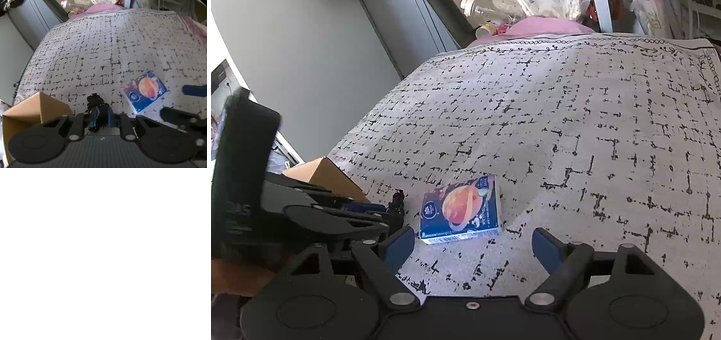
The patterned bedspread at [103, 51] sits 25.1 cm from the camera.
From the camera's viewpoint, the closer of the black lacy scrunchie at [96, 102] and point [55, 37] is the black lacy scrunchie at [96, 102].
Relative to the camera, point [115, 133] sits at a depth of 15.3 cm.
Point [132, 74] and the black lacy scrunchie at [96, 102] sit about 9.3 cm from each other.
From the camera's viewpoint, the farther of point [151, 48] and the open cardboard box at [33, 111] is point [151, 48].
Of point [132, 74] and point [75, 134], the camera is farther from point [132, 74].
